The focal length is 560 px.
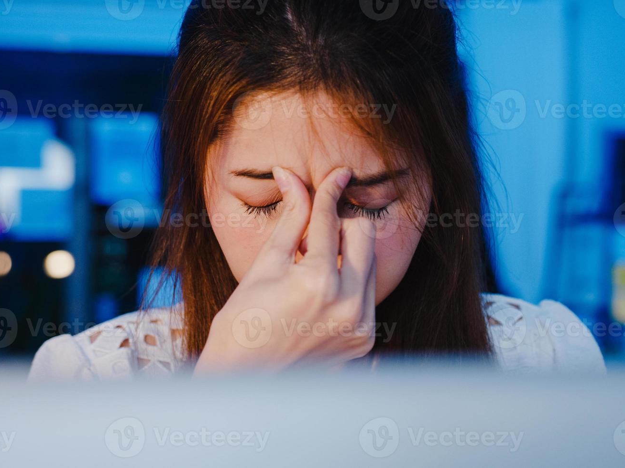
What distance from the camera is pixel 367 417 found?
223mm

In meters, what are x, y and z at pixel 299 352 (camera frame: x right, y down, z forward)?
(-0.02, 0.15, 0.70)

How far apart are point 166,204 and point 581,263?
2.59m

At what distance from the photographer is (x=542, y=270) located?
118 inches

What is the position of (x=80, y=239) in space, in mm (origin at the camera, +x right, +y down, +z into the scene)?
(-1244, 30, 3107)

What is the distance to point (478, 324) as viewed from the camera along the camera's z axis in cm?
106

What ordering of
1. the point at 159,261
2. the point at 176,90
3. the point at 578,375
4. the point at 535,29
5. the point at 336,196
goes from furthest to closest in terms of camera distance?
the point at 535,29, the point at 159,261, the point at 176,90, the point at 336,196, the point at 578,375

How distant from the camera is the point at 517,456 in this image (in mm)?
221

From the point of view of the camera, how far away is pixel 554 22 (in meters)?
2.90

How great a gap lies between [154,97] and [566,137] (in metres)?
2.23

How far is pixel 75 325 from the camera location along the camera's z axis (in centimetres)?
312

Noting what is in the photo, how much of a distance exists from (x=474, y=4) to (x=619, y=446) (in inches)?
110

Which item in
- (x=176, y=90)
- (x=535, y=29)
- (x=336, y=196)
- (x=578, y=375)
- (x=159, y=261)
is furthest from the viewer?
(x=535, y=29)

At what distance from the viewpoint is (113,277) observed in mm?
3197

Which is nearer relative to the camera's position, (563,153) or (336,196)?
(336,196)

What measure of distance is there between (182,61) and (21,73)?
2.57 m

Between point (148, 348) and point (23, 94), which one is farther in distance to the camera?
point (23, 94)

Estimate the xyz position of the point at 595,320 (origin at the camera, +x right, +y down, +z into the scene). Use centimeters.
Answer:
(155, 47, 297)

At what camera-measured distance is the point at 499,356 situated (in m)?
1.12

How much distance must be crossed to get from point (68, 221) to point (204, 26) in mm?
2508

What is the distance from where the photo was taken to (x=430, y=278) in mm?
1033

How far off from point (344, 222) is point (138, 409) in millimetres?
534

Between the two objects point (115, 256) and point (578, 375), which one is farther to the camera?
point (115, 256)
